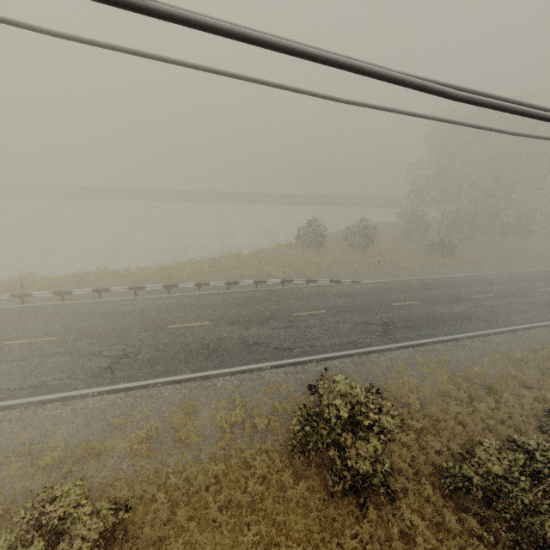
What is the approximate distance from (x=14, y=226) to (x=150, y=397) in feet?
100

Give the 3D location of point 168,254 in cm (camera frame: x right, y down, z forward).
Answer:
(-985, -187, 2552)

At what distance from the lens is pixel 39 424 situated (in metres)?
10.2

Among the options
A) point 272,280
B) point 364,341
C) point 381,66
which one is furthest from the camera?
point 272,280

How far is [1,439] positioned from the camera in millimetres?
9609

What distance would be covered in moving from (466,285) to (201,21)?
27.1 meters

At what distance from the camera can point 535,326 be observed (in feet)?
61.2

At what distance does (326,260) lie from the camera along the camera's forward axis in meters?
25.3

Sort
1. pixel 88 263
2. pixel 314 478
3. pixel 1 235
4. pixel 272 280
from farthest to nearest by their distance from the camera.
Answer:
pixel 1 235, pixel 88 263, pixel 272 280, pixel 314 478

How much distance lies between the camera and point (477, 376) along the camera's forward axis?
1418 centimetres

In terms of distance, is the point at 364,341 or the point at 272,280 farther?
the point at 272,280

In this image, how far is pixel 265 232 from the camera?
33.6 m

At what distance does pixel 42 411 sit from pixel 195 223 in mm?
27083

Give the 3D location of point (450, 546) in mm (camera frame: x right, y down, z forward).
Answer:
(5172, 7980, 8094)

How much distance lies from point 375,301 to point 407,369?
20.8 feet

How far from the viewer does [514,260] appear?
97.6 ft

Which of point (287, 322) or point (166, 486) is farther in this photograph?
point (287, 322)

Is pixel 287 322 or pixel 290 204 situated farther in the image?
pixel 290 204

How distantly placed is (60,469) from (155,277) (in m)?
13.0

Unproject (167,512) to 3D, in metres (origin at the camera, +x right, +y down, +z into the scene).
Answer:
(-3.27, 7.20, 8.34)

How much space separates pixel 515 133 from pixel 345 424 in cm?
878
